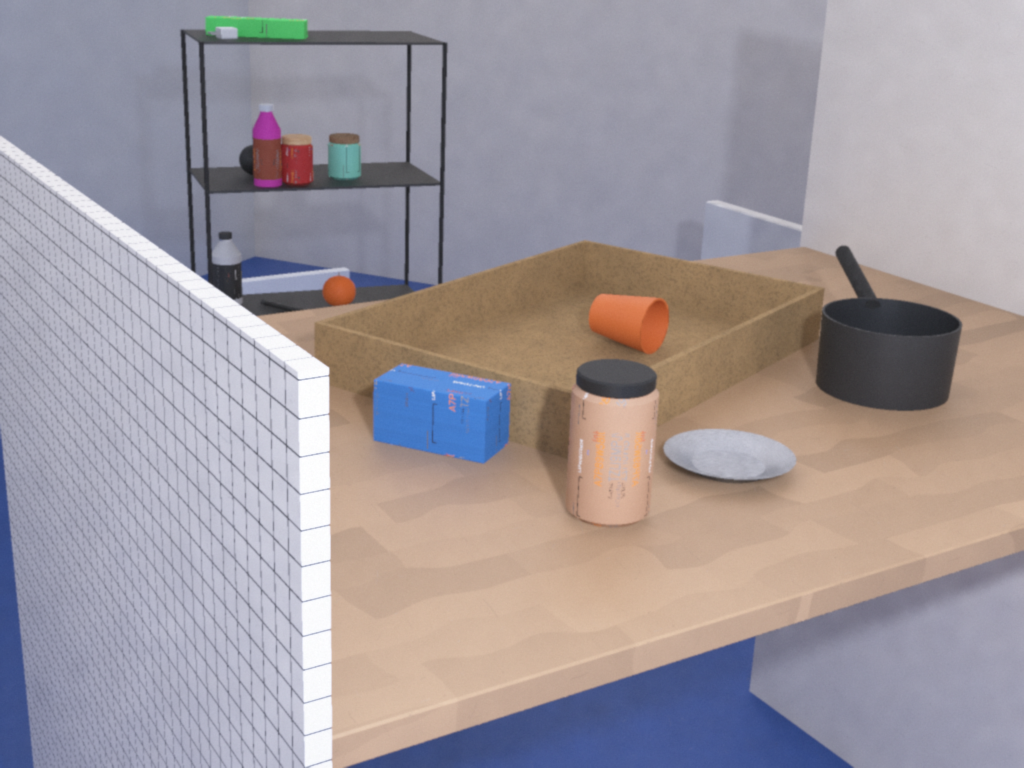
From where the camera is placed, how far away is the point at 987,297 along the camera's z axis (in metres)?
2.08

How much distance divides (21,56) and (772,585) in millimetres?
3993

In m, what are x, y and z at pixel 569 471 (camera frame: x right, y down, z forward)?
(0.056, 0.084, 1.284)

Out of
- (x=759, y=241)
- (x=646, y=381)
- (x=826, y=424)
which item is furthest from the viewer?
(x=759, y=241)

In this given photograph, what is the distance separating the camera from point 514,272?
1.92m

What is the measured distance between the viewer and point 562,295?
2033mm

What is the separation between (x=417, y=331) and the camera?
176.7 cm

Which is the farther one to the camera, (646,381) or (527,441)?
(527,441)

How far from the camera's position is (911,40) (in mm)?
2139

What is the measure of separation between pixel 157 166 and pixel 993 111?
3849 millimetres

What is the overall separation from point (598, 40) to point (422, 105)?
0.80 m

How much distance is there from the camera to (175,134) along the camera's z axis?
5.27 meters

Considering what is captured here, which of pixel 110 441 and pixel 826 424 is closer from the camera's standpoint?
pixel 110 441

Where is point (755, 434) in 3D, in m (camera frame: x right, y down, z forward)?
(0.270, 0.056, 1.476)

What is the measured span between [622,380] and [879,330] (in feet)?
2.11

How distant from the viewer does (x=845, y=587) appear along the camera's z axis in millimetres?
1194

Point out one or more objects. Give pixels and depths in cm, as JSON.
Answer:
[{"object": "box", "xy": [442, 412], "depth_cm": 141.2}, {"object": "pot", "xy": [885, 357], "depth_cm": 159.3}]

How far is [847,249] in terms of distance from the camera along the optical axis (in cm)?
187.1
